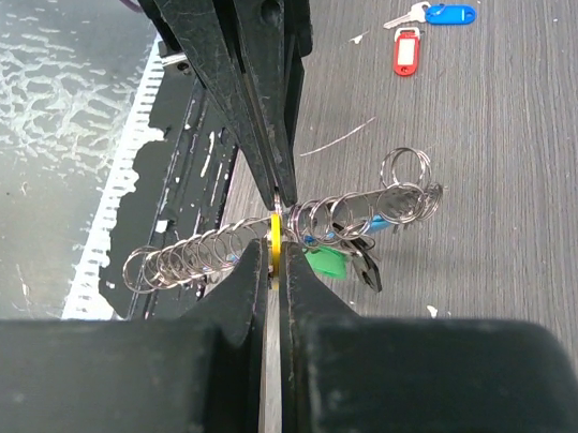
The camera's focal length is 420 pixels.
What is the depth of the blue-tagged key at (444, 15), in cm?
41.2
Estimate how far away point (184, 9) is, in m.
0.151
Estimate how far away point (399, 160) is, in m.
0.381
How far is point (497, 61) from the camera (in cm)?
39.9
